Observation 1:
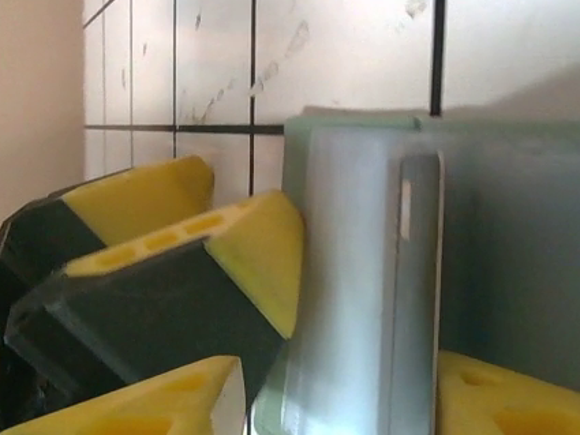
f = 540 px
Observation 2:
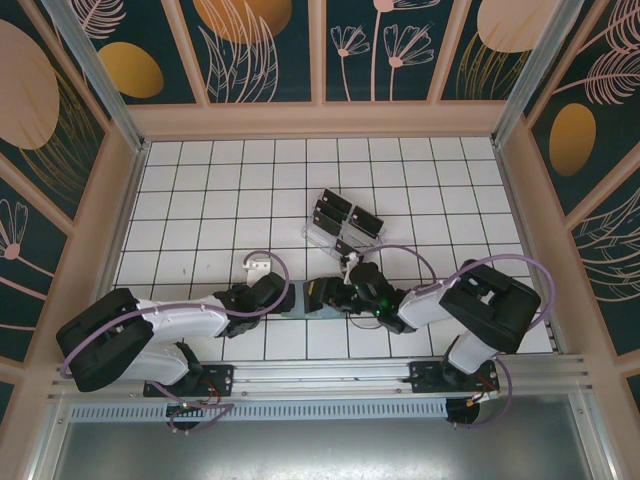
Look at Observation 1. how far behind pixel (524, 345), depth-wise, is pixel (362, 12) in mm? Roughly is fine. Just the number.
47
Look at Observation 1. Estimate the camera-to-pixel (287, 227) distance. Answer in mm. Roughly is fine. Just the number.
153
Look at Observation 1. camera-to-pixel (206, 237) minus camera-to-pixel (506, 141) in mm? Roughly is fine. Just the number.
34
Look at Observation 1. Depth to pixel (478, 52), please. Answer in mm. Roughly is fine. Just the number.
109
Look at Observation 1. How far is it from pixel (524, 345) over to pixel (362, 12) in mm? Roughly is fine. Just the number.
94
